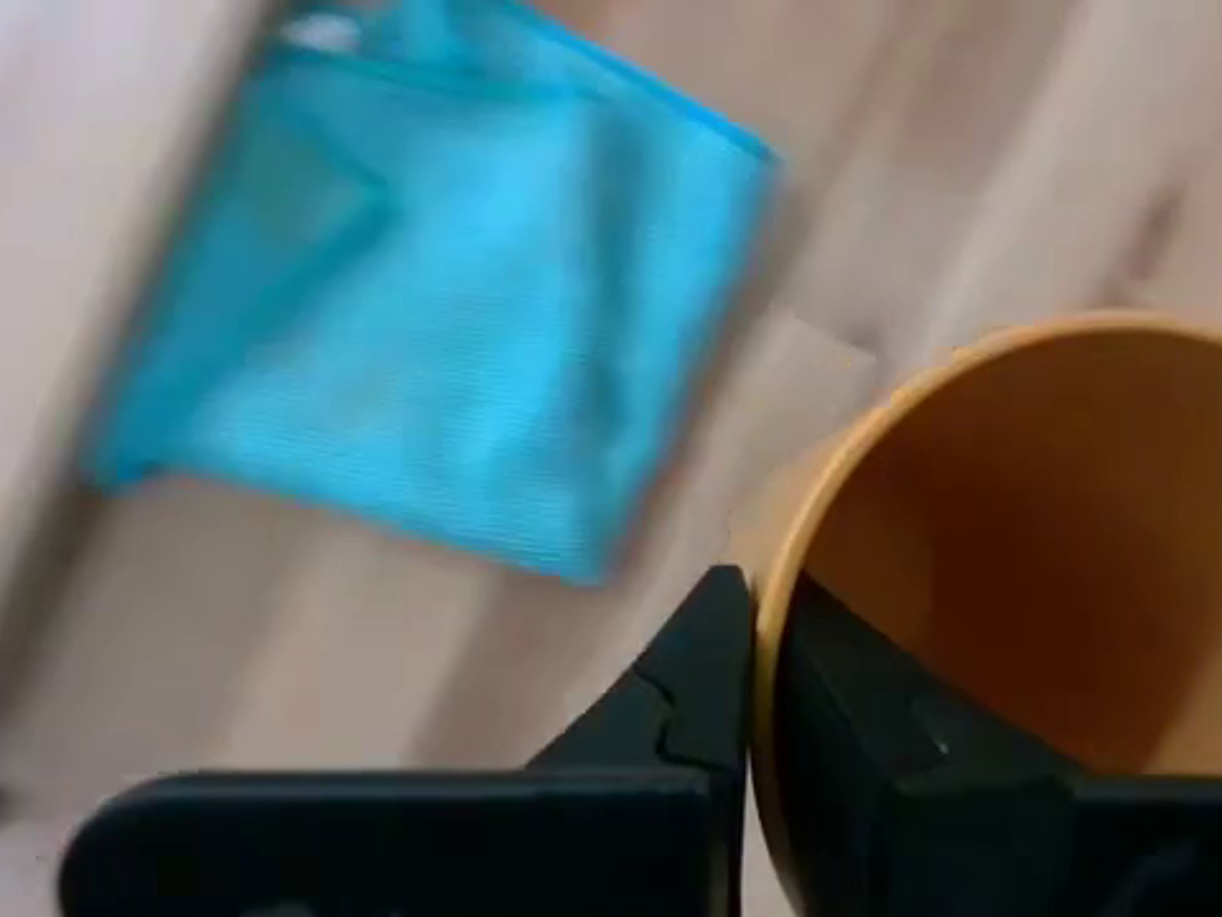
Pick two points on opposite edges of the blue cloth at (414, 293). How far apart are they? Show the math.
Physical span ≈ 15.7 cm
Opposite edges: (195, 192), (681, 417)
Span in the image = √((681 - 195)² + (417 - 192)²) = 536 px
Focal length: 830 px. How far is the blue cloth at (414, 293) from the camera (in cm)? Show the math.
Distance = focal length × physical span / span in the image = 830 × 15.7 / 536 = 24.3 cm
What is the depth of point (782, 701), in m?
0.085
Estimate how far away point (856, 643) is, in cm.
8.2
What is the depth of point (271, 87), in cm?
24.0
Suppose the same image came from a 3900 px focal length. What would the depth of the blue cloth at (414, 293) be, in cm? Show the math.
Distance = focal length × physical span / span in the image = 3900 × 15.7 / 536 = 114.2 cm
